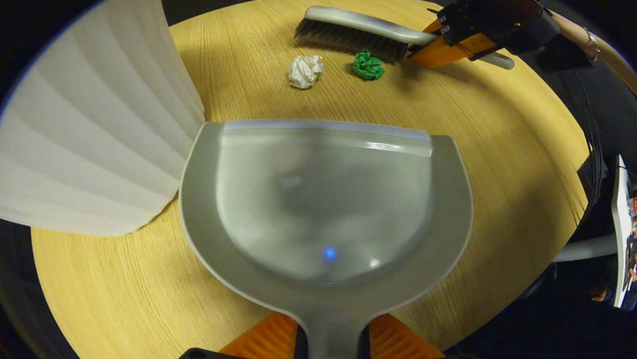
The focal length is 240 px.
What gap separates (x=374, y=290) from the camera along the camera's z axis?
119 mm

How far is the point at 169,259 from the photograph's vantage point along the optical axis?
14.6 cm

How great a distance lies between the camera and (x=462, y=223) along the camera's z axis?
0.13 m

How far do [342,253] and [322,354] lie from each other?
7.7 cm

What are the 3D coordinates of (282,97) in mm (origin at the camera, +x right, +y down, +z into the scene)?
(-33, -86, 200)

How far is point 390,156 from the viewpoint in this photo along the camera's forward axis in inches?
6.63

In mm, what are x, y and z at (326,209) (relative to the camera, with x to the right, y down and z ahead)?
(6, 23, 156)

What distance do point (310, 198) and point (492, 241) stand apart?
17.7 centimetres

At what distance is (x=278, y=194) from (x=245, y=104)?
0.11 m

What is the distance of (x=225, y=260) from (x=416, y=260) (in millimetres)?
123

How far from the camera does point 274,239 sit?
148mm

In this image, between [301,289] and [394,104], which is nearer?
[301,289]

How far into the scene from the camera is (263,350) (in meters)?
0.07

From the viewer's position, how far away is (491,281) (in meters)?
0.15

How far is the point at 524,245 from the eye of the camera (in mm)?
161

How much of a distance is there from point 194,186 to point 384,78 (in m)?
0.22

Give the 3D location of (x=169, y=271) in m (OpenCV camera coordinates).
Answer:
(-0.121, 0.078, 0.142)

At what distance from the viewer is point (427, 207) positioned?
0.16 meters

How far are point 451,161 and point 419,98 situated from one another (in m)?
0.10
